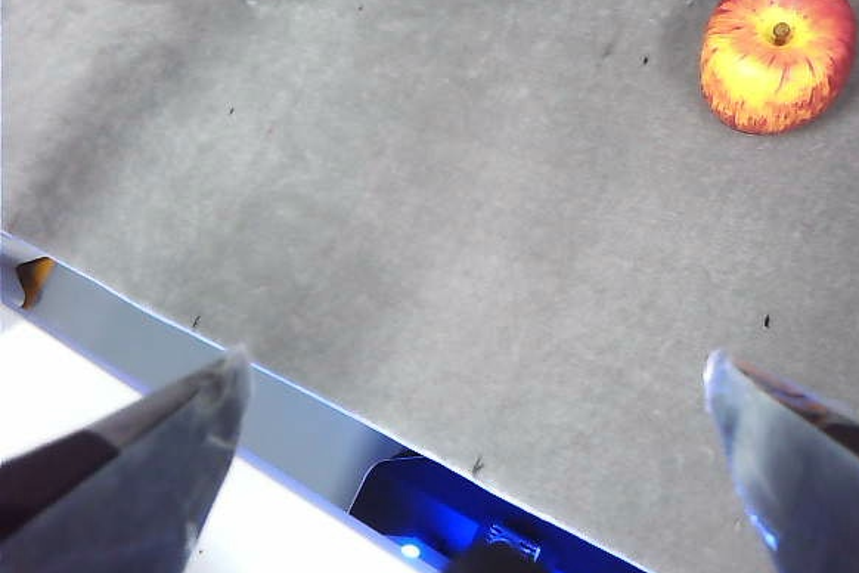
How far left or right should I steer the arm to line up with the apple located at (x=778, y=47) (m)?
Right: 0.13 m.
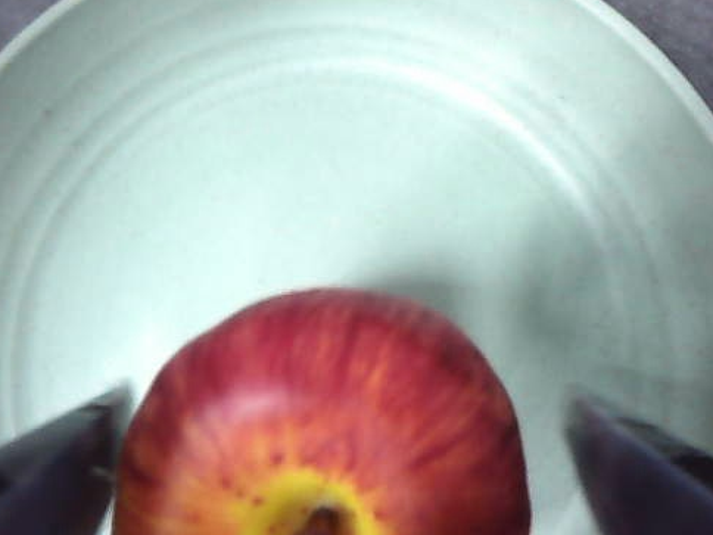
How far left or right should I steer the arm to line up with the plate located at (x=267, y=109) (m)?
Left: 0.02 m.
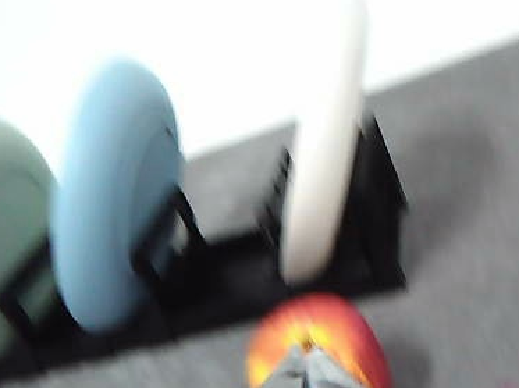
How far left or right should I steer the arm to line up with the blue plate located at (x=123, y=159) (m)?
Left: 0.12 m.
